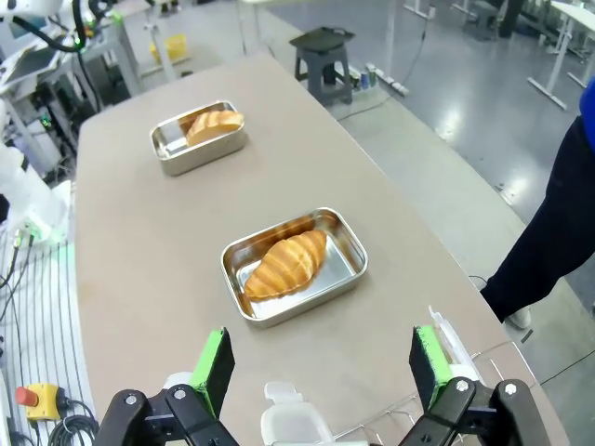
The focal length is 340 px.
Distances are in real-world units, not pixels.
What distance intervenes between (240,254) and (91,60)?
7.970 ft

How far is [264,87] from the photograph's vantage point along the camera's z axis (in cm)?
79.4

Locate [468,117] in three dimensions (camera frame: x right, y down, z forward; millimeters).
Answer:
(1214, -811, 2104)

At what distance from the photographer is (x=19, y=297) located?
647mm

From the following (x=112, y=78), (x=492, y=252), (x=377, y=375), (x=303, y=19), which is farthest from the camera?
(x=303, y=19)

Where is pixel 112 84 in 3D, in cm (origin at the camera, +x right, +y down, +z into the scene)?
(-149.2, -118.6, 225.6)

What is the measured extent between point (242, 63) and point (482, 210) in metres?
1.44

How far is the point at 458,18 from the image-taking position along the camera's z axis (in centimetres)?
328.7

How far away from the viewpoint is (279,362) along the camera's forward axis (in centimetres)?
42.4

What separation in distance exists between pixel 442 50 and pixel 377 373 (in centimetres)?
327.3

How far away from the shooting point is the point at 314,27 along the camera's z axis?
9.943ft

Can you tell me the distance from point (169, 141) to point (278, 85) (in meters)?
0.31

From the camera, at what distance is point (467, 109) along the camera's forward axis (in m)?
2.16

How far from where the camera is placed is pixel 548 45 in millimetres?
2858

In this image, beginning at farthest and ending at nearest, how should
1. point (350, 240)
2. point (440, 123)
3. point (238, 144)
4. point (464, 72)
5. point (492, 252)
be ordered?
point (464, 72), point (440, 123), point (492, 252), point (238, 144), point (350, 240)

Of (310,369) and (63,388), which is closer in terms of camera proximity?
(310,369)

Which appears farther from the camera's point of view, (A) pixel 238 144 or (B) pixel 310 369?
(A) pixel 238 144

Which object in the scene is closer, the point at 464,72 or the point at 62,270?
the point at 62,270

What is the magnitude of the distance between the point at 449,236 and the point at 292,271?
1.34 metres

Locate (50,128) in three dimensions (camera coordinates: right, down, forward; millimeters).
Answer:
(-1760, -729, 1863)

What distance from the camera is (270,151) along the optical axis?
2.145ft

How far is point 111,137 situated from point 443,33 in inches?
140.26

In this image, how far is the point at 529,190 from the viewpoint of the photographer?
5.588ft
